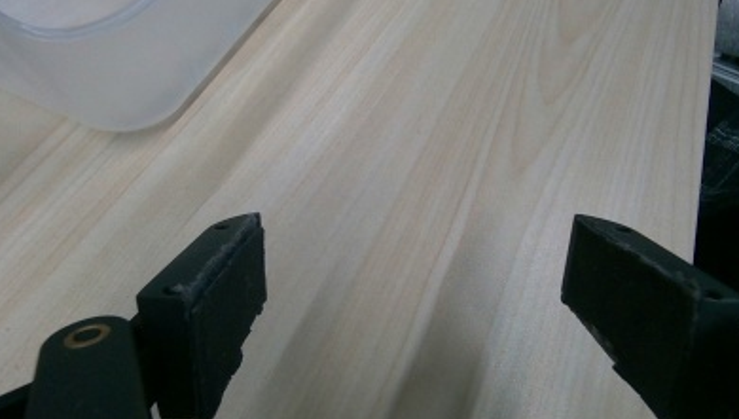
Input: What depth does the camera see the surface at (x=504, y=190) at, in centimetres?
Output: The surface at (x=504, y=190) has a depth from the camera of 15.4cm.
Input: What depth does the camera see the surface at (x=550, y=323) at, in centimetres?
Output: The surface at (x=550, y=323) has a depth from the camera of 13.2cm.
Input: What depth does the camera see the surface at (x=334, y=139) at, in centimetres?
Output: The surface at (x=334, y=139) has a depth from the camera of 15.8cm.
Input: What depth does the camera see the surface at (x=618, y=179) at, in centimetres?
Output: The surface at (x=618, y=179) has a depth from the camera of 16.0cm.
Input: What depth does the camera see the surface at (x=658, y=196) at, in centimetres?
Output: The surface at (x=658, y=196) has a depth from the camera of 15.8cm.
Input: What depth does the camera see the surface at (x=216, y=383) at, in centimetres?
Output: The surface at (x=216, y=383) has a depth from the camera of 7.2cm.
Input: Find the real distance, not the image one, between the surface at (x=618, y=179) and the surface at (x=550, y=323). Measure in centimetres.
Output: The straight-line distance between the surface at (x=618, y=179) and the surface at (x=550, y=323) is 6.9cm.
